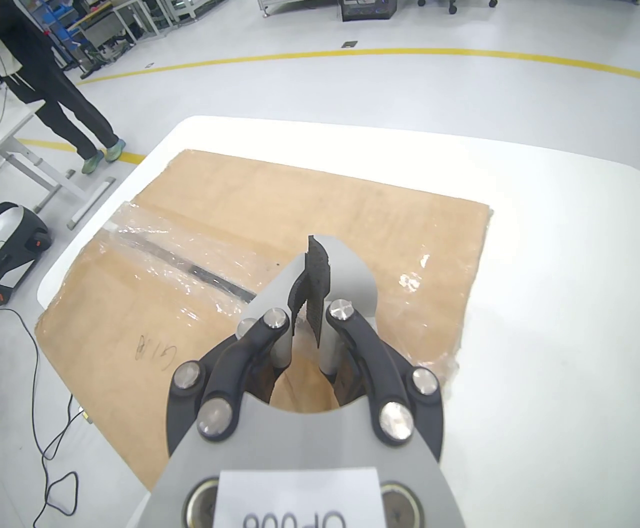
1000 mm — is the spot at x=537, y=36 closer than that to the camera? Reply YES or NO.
NO.
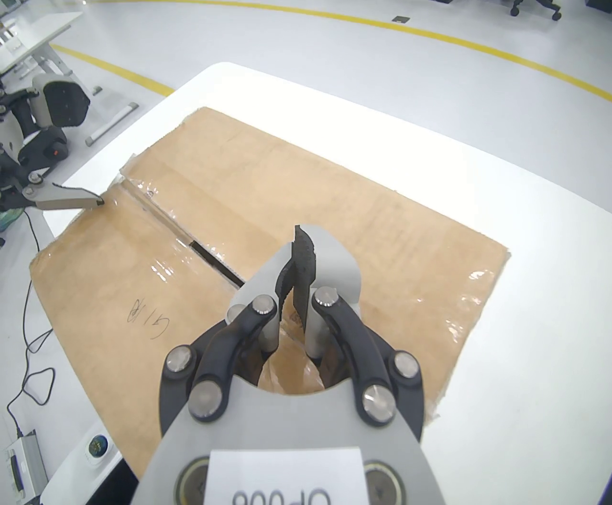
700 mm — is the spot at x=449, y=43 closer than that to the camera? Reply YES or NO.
NO.
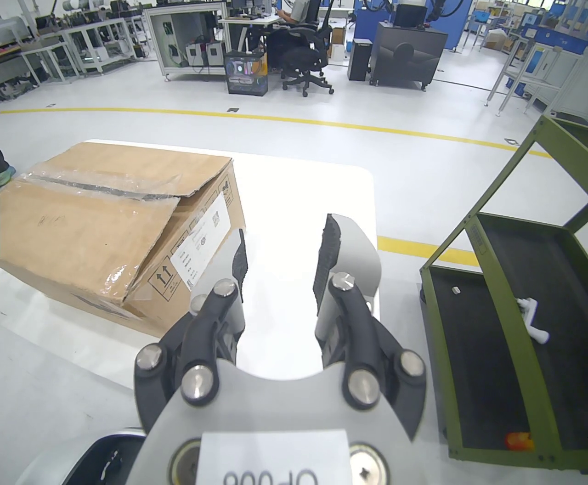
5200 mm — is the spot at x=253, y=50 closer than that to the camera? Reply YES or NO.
YES.
